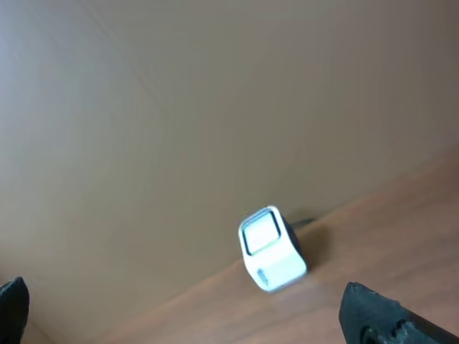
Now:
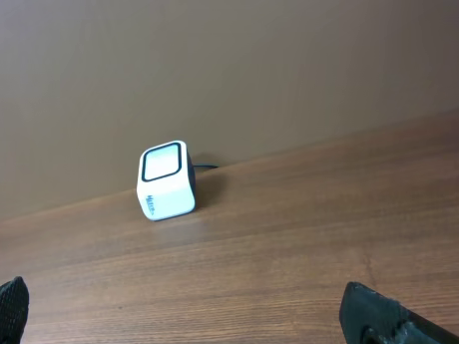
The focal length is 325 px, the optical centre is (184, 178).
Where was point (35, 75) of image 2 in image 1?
[130, 187]
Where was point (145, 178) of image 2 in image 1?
[249, 252]
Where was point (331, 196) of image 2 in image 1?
[454, 226]
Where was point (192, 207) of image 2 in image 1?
[304, 270]
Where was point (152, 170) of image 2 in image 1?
[253, 242]
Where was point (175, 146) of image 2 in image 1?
[268, 214]
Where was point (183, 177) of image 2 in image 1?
[286, 243]
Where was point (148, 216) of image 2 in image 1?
[264, 288]
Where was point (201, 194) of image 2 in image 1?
[309, 254]
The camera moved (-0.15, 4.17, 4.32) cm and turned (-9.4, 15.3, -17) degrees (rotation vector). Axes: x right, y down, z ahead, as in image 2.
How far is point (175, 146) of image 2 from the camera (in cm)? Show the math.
Same point in image 1: (268, 214)
Lens distortion: small
With the camera's turn undone = (268, 214) rotated by (9.4, -15.3, 17) degrees = (174, 170)
Disparity in y = 170 - 146 = 24 px
Pixels from centre = 170 - 178 = -8 px
Depth = (focal length * move down - pixels from centre * move ahead) / disparity = (325 * 4.17 - (-8) * 4.32) / 24 = (1355.25 - (-34.56)) / 24 = 1389.81 / 24 = 57.9 cm
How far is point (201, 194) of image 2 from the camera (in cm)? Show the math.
Same point in image 1: (309, 254)
Lens distortion: small
With the camera's turn undone = (309, 254) rotated by (9.4, -15.3, 17) degrees = (198, 215)
Disparity in y = 215 - 194 = 21 px
Pixels from centre = 215 - 178 = 37 px
Depth = (focal length * move down - pixels from centre * move ahead) / disparity = (325 * 4.17 - 37 * 4.32) / 21 = (1355.25 - 159.84) / 21 = 1195.41 / 21 = 56.9 cm
